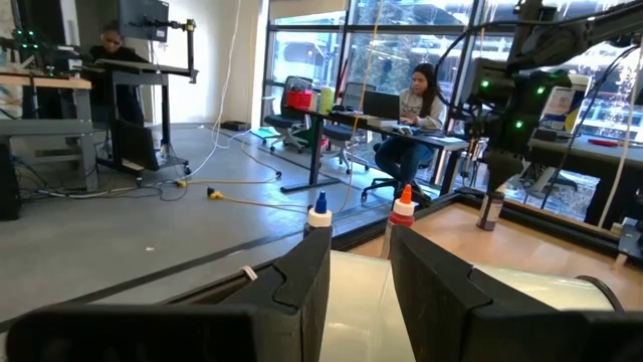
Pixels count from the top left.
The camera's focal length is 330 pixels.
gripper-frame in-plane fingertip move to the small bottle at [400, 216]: 9.0 cm right and 13.3 cm down.
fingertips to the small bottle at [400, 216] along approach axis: 29.6 cm.
